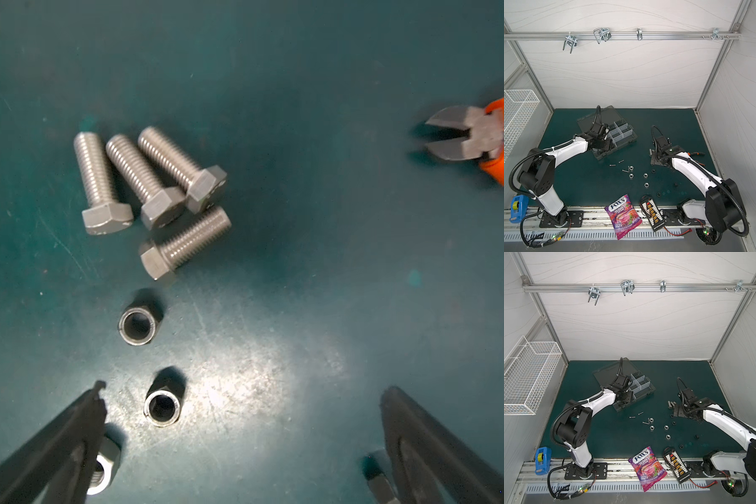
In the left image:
Tell me how much farther the gripper must advance to line up with the small black nut located at (162,406). Roughly is fine.
Answer: 5 cm.
Relative to my gripper, is the small black nut located at (162,406) on the left or the right?
Answer: Left.
In the camera's picture, would you move the gripper up or down to point at the small black nut located at (162,406)?
Answer: Down.
